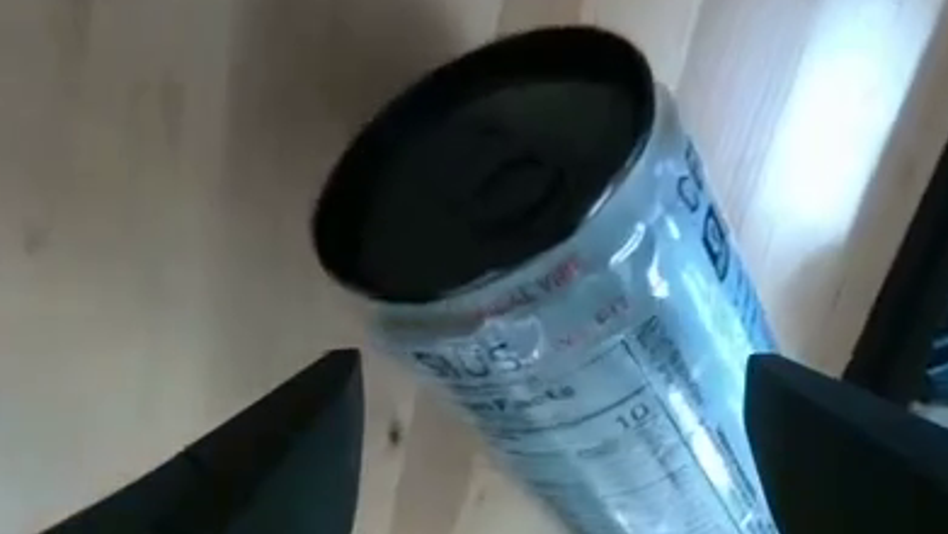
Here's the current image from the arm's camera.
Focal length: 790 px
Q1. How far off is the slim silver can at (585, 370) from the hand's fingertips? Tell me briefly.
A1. The slim silver can at (585, 370) is located 1.0 cm from the end effector's fingertips.

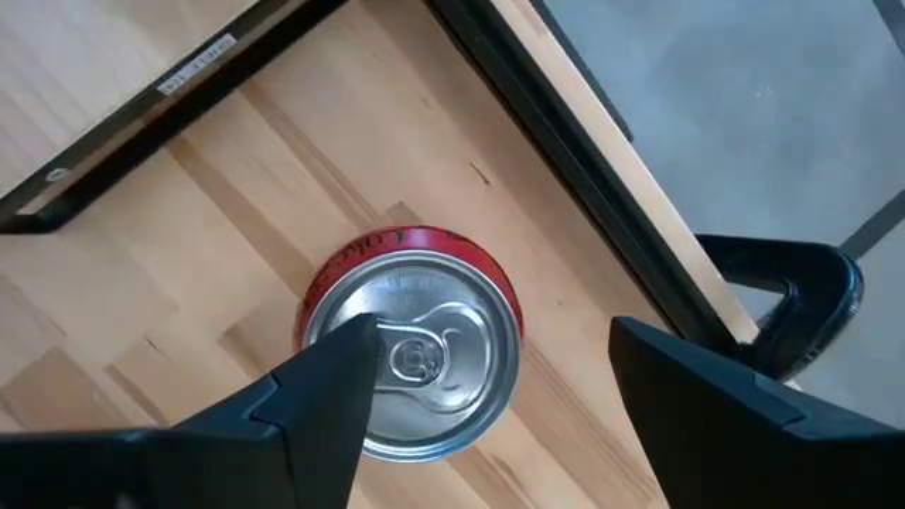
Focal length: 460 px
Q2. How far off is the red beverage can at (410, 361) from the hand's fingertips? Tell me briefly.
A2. The red beverage can at (410, 361) is located 2.5 cm from the end effector's fingertips.

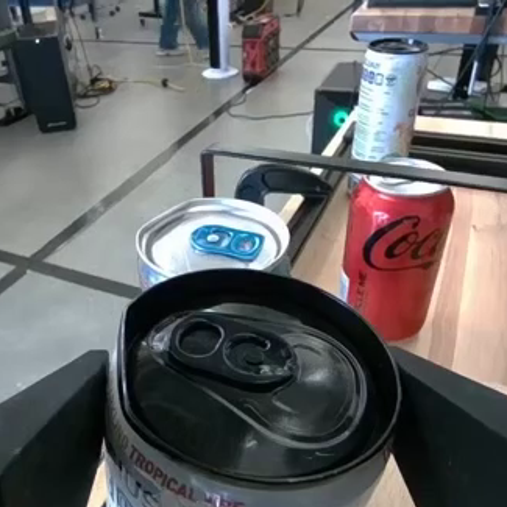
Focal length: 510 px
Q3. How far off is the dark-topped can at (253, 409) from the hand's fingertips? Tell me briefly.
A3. The dark-topped can at (253, 409) is located 1.8 cm from the end effector's fingertips.

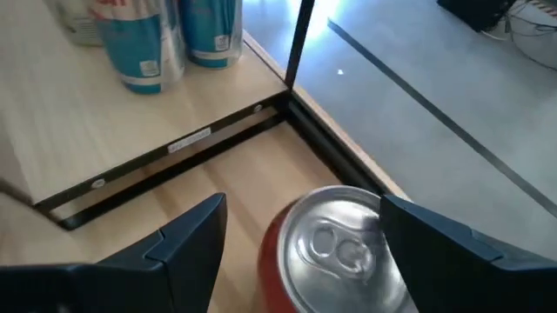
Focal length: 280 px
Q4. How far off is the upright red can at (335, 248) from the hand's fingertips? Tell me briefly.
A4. The upright red can at (335, 248) is located 2.1 cm from the end effector's fingertips.

